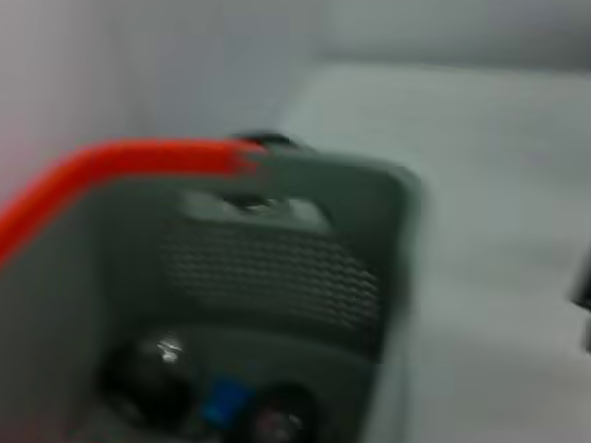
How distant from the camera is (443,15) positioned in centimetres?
82.1

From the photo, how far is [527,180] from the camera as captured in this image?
66.8 cm

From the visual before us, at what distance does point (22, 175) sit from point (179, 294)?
0.524 ft

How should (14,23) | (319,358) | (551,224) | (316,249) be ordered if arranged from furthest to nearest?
1. (551,224)
2. (319,358)
3. (316,249)
4. (14,23)

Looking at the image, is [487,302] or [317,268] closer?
[317,268]

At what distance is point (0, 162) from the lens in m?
0.40

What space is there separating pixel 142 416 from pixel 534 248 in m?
0.38

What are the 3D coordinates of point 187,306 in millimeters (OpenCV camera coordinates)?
(-91, 73, 532)

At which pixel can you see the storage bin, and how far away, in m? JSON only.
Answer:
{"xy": [300, 267], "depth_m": 0.479}

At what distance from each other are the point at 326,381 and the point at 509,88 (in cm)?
48.6

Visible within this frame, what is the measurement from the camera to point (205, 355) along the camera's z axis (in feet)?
1.77

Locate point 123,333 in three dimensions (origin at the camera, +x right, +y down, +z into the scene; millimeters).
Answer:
(-144, 94, 523)

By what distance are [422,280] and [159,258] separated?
0.24 metres

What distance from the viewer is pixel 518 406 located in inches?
18.67

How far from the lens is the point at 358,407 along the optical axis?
490mm

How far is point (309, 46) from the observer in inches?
33.27

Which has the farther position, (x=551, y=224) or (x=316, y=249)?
(x=551, y=224)

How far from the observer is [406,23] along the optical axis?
2.767 ft
